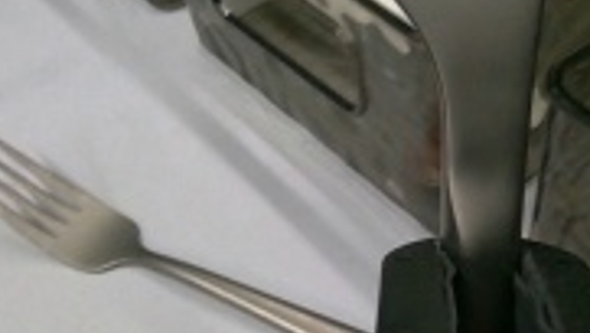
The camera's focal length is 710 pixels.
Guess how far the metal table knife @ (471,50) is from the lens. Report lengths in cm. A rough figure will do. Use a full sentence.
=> The range from the camera to the metal table knife @ (471,50) is 8 centimeters.
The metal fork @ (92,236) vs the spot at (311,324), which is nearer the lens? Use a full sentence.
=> Weighing the metal fork @ (92,236) against the spot at (311,324) for camera distance, the nearer is the spot at (311,324).
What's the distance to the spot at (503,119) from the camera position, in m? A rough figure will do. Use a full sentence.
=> From the lens, the spot at (503,119) is about 0.09 meters away.
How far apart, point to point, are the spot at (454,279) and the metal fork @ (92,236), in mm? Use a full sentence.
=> The metal fork @ (92,236) lies at a distance from the spot at (454,279) of about 175 millimeters.
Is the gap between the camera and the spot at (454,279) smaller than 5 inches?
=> Yes
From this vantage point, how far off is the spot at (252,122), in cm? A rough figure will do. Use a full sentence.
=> The spot at (252,122) appears at a camera distance of 27 centimeters.
